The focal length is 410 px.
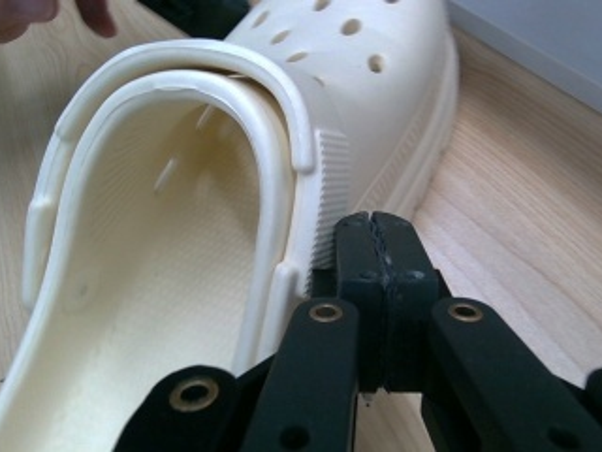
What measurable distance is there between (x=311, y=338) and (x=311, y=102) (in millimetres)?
66

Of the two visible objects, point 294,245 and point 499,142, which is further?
point 499,142

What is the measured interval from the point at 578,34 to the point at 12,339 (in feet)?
0.985

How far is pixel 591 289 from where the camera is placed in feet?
0.451

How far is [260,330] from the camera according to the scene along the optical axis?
0.105 metres

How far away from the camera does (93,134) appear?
136mm

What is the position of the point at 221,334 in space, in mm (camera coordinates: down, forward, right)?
(45, 176, -33)

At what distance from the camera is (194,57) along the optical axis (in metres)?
0.121

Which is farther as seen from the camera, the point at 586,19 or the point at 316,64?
the point at 586,19

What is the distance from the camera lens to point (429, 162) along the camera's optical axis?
0.170 meters

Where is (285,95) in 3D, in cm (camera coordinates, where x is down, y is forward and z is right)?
(-3.3, 10.4, -0.4)

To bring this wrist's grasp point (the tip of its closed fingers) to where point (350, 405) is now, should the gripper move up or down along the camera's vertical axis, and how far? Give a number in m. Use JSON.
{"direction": "down", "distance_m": 0.017}

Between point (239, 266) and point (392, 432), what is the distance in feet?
0.299

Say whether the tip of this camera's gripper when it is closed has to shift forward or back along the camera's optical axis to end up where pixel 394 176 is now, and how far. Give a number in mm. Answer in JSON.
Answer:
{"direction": "forward", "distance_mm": 44}

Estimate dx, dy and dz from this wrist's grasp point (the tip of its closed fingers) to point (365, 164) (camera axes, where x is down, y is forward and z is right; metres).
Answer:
(-0.027, 0.022, 0.002)

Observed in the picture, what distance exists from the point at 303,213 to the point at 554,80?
152 millimetres

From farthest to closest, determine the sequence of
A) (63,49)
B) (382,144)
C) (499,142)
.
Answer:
(63,49), (499,142), (382,144)

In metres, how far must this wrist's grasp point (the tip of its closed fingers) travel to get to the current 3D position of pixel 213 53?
0.071

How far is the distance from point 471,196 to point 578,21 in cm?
10.5

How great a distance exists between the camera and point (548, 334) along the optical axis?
0.444 feet

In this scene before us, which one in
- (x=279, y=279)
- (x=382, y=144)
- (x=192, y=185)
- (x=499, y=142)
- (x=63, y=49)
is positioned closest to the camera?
(x=279, y=279)

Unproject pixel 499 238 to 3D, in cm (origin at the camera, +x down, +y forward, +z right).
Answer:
(0.5, 15.6, 7.9)

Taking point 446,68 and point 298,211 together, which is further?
point 446,68

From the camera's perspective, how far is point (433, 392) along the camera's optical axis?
7.3 centimetres

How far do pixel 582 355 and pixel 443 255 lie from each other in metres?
0.058

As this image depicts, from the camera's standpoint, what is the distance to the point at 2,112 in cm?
29.5

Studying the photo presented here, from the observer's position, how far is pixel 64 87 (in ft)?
0.949
